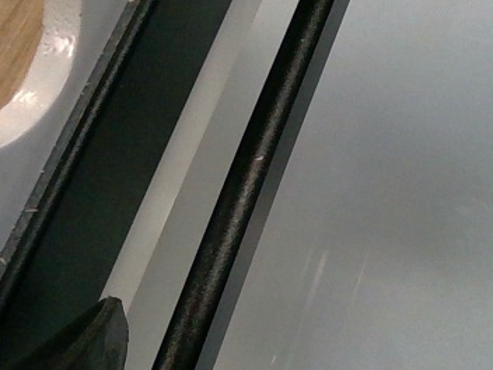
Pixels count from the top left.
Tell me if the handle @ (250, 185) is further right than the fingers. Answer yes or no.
No.
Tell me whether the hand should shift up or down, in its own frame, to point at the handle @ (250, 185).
Up.
